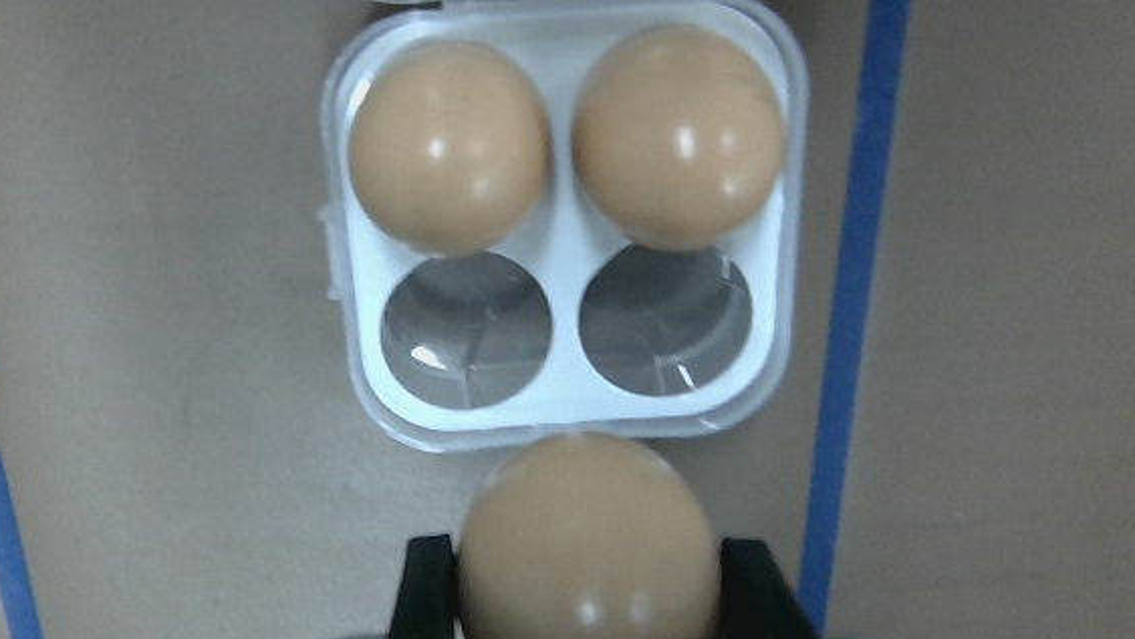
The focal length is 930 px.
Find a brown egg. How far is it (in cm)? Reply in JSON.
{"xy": [591, 577], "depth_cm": 12.9}
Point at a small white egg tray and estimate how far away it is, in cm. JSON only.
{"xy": [561, 412], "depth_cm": 22.5}
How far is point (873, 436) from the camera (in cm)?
26.0
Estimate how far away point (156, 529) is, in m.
0.27
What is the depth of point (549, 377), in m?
0.22
